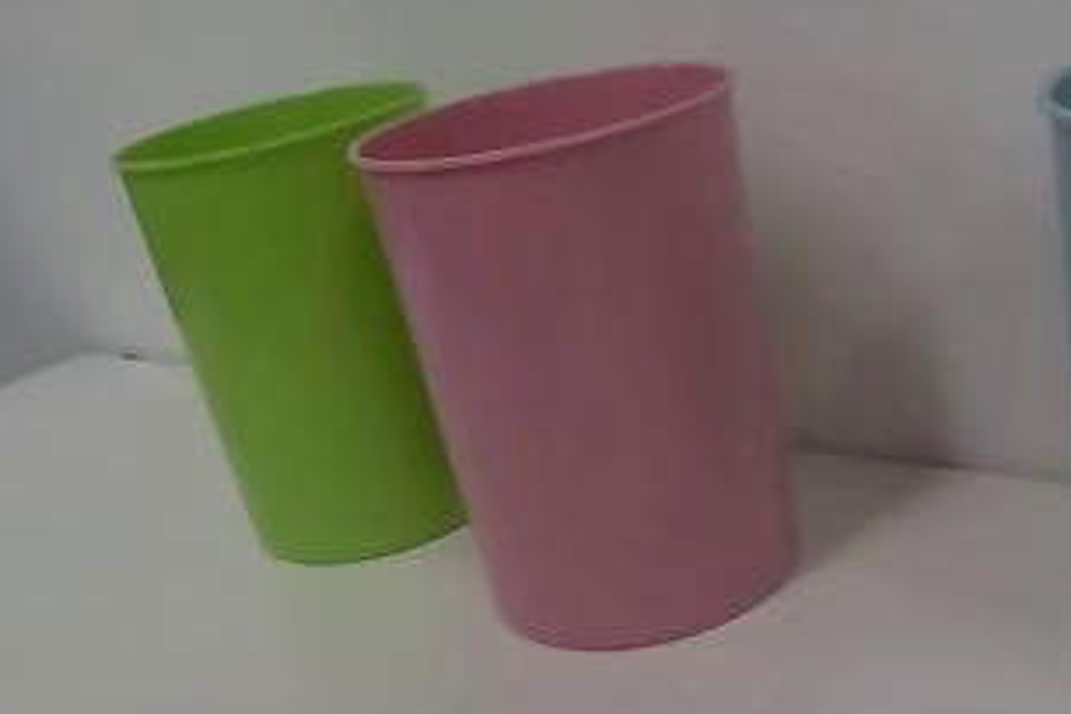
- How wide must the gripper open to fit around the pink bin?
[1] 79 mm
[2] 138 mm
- 2
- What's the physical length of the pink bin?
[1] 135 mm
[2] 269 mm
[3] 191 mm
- 2
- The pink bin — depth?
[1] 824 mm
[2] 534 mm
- 2
